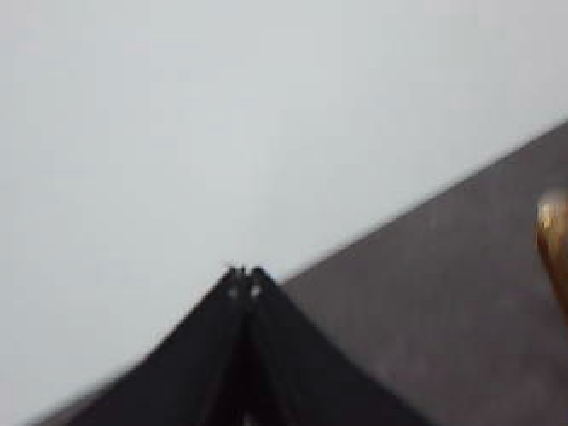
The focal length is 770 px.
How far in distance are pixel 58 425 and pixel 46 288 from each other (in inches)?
5.19

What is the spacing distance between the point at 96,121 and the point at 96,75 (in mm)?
45

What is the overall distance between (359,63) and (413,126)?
97mm

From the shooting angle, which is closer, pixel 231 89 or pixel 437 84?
pixel 231 89

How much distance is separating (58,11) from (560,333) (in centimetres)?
50.5

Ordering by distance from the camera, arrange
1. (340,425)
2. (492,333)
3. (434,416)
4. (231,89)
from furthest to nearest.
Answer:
(231,89), (492,333), (434,416), (340,425)

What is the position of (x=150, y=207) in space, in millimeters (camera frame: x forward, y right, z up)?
(781, -135, 6)

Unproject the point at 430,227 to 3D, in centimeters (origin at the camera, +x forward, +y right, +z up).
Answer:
(78.9, 14.6, -1.4)

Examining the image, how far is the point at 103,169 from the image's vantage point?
2.474 feet

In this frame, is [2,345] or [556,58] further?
[556,58]

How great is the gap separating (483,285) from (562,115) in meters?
0.314

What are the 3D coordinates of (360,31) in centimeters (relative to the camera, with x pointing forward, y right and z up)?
(79.2, 8.0, 18.8)

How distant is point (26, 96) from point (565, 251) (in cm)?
50.4

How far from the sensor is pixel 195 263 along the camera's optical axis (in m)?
0.814

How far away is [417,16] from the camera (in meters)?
0.805

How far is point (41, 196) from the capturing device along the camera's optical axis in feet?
2.438

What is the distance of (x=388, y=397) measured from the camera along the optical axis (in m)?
0.091

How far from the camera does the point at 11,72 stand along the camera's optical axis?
0.702 metres

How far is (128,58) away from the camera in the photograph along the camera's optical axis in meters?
0.730

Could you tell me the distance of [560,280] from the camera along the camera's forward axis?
16.70 inches

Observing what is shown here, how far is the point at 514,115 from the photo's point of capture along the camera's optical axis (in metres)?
0.876

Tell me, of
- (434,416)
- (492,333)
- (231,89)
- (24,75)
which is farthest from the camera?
(231,89)

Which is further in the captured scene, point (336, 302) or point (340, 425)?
point (336, 302)
